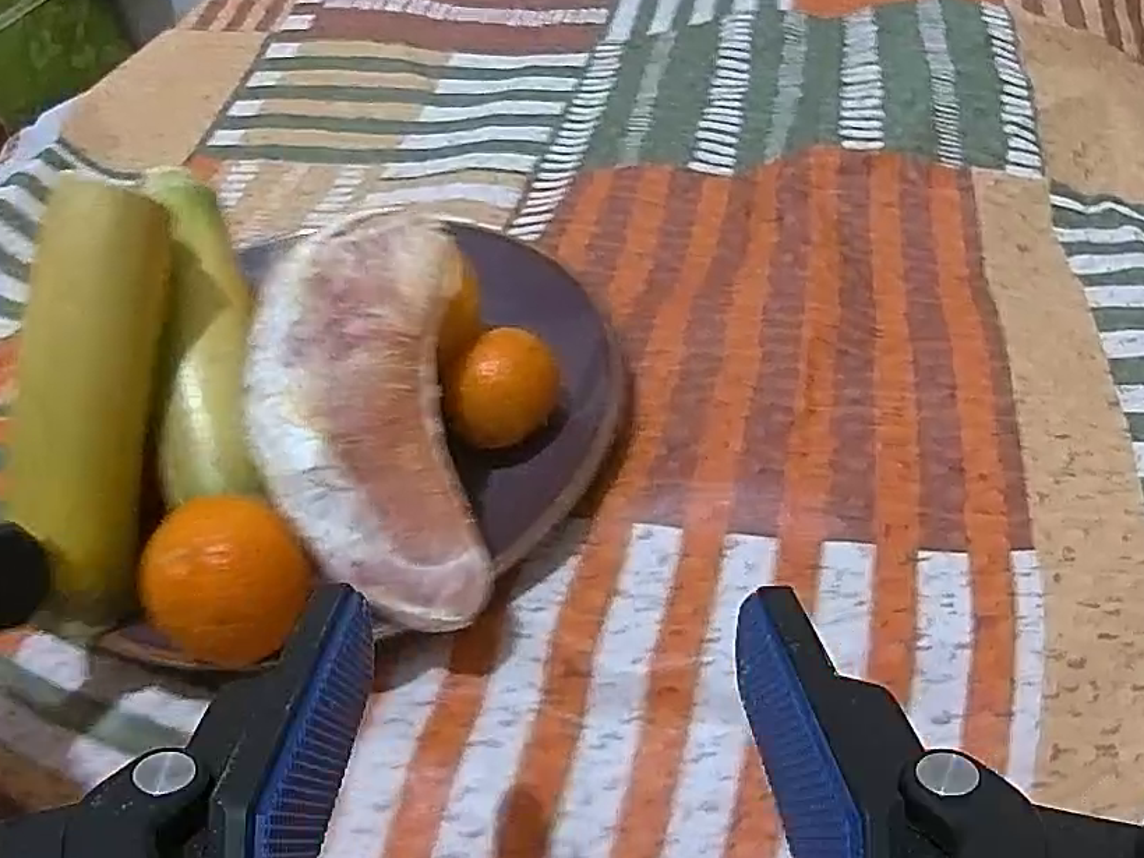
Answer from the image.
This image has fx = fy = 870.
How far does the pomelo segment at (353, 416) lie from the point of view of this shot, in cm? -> 19.1 centimeters
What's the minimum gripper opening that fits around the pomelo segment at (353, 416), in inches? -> 1.8 inches
